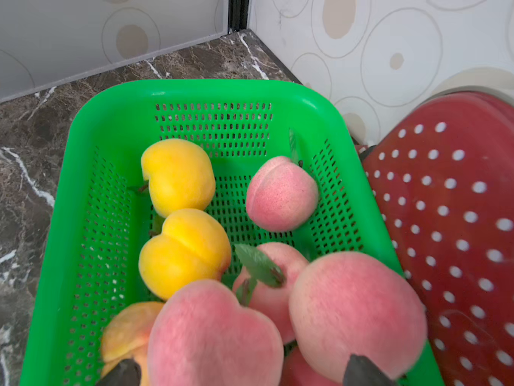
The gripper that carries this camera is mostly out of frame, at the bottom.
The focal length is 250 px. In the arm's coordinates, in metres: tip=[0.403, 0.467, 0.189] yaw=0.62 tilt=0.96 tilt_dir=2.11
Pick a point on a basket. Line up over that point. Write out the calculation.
Basket: at (196, 88)
Going straight down, the gripper lands at: (236, 370)
Offset right in the picture ≈ -0.044 m
Offset up in the picture ≈ 0.244 m
Picture right, in the arm's axes = (cos(yaw), sin(yaw)) = (cos(0.62), sin(0.62)) = (0.814, 0.581)
Picture up, in the arm's axes = (-sin(yaw), cos(yaw)) = (-0.581, 0.814)
Move = offset right × picture right + offset up × picture up = -0.044 × (0.814, 0.581) + 0.244 × (-0.581, 0.814) = (-0.178, 0.173) m
Target = tip + move = (0.403, 0.467) + (-0.178, 0.173) = (0.225, 0.640) m
Length of the move = √((-0.178)² + 0.173²) = 0.248 m
Lined up already (within 0.02 m)? 0.248 ≥ 0.02, so no
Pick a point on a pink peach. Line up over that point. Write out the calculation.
Pink peach: at (215, 354)
Going straight down, the gripper lands at: (236, 370)
Offset right in the picture ≈ -0.010 m
Offset up in the picture ≈ 0.006 m
Picture right, in the arm's axes = (cos(yaw), sin(yaw)) = (cos(0.62), sin(0.62)) = (0.814, 0.581)
Picture up, in the arm's axes = (-sin(yaw), cos(yaw)) = (-0.581, 0.814)
Move = offset right × picture right + offset up × picture up = -0.010 × (0.814, 0.581) + 0.006 × (-0.581, 0.814) = (-0.012, -0.001) m
Target = tip + move = (0.403, 0.467) + (-0.012, -0.001) = (0.391, 0.466) m
Length of the move = √((-0.012)² + (-0.001)²) = 0.012 m
Lined up already (within 0.02 m)? 0.012 < 0.02, so yes
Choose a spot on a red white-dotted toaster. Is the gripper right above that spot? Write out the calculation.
Red white-dotted toaster: at (491, 255)
Going straight down, the gripper lands at: (236, 370)
Offset right in the picture ≈ 0.144 m
Offset up in the picture ≈ 0.055 m
Picture right, in the arm's axes = (cos(yaw), sin(yaw)) = (cos(0.62), sin(0.62)) = (0.814, 0.581)
Picture up, in the arm's axes = (-sin(yaw), cos(yaw)) = (-0.581, 0.814)
Move = offset right × picture right + offset up × picture up = 0.144 × (0.814, 0.581) + 0.055 × (-0.581, 0.814) = (0.085, 0.128) m
Target = tip + move = (0.403, 0.467) + (0.085, 0.128) = (0.488, 0.595) m
Length of the move = √(0.085² + 0.128²) = 0.154 m
Lined up (within 0.02 m)? 0.154 ≥ 0.02, so no
